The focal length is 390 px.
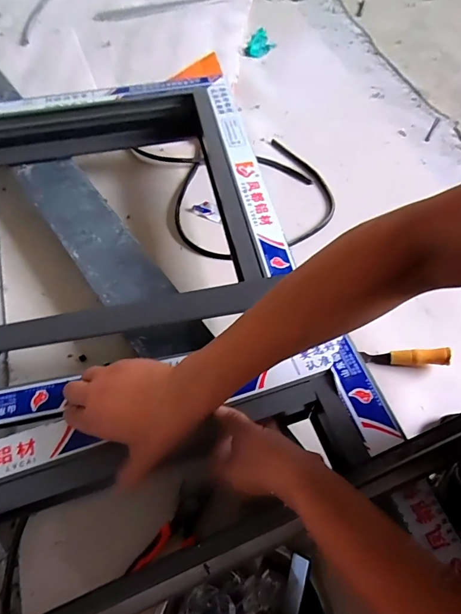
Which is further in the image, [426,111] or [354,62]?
[354,62]

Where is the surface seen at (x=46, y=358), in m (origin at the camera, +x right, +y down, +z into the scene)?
(-0.282, 0.090, 0.591)

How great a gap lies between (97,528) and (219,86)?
735 millimetres

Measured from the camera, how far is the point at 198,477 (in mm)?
480

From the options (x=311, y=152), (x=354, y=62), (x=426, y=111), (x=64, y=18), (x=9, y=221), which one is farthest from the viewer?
(x=64, y=18)

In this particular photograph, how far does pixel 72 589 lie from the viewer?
39.1cm

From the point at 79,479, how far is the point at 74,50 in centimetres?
114.0

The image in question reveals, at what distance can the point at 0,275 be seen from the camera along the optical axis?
0.688m

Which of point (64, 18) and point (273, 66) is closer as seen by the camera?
point (273, 66)

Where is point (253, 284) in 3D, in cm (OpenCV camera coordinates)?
(2.7, -1.7, 47.9)

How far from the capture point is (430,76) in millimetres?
1049

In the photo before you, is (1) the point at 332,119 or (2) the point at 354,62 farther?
(2) the point at 354,62

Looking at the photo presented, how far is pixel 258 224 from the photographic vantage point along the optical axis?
1.842 ft

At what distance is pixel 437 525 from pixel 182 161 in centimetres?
76.3

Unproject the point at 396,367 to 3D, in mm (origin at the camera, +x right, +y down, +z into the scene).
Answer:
(245, 101, 569)

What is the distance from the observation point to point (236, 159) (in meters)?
0.641

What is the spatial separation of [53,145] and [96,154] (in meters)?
0.075

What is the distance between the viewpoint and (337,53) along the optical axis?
1144mm

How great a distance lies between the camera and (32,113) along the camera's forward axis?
72.3 centimetres

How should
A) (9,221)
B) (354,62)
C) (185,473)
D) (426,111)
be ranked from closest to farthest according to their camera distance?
(185,473), (9,221), (426,111), (354,62)

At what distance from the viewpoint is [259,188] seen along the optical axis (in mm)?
607

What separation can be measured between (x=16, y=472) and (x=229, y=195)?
45.4 centimetres

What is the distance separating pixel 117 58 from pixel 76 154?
1.377 ft
